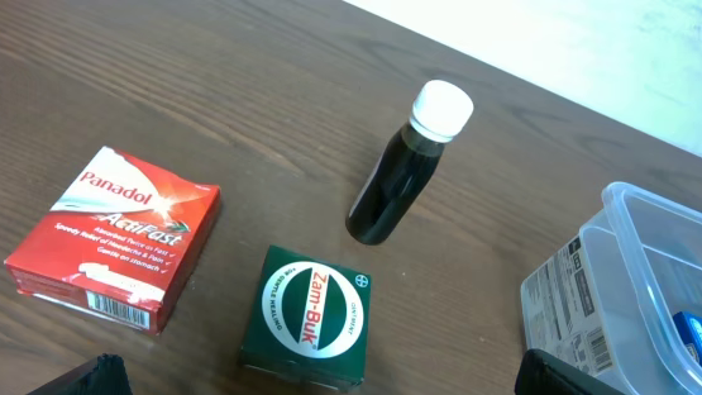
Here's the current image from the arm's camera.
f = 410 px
Which edge of the white cap at [443, 105], left or right as the camera sees it, should a person grab to hold it at the end farthest from the gripper?
Options: left | right
right
For the part of the blue box at [696, 329] to be deleted by the crop, which half of the frame should be trimmed off, right or left?
Options: right | left
right
If the image were cropped to keep only x >= width / 2, would the part of the container at [629, 276] be cut out?
Options: no | yes
no
If the gripper moved left, as seen from its wrist camera, would that carry it toward the white cap at [443, 105]?
Options: yes | no
no
